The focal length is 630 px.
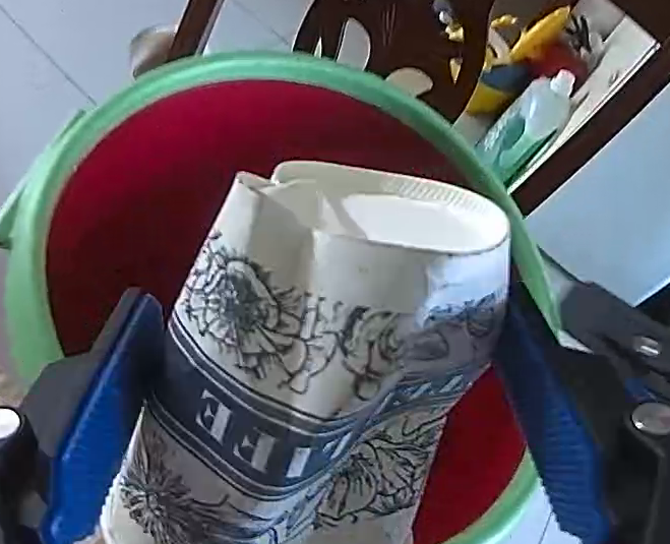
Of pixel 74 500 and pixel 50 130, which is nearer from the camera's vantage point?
pixel 74 500

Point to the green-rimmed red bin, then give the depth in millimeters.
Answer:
[49,213], 204 millimeters

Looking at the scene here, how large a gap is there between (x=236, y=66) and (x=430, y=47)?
27.9 cm

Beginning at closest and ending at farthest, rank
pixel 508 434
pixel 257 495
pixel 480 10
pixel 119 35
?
pixel 257 495
pixel 508 434
pixel 480 10
pixel 119 35

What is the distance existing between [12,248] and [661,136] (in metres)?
1.37

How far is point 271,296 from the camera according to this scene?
0.09 metres

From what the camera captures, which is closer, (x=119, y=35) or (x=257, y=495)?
(x=257, y=495)

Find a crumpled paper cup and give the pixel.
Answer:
[323,375]

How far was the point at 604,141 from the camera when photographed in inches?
18.68

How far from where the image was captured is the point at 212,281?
0.10m

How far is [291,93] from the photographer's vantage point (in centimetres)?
29.6

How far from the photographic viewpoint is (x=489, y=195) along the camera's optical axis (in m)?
0.31

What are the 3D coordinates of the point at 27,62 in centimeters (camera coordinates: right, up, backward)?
(-67.0, 42.6, -118.3)

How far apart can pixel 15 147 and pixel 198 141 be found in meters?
0.97

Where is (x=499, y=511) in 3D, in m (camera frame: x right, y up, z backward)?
(0.062, -0.094, -0.223)

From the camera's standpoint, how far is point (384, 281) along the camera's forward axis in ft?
0.30

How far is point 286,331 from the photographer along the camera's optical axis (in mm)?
94

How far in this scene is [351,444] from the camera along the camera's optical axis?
0.347 ft

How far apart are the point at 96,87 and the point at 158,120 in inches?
43.64
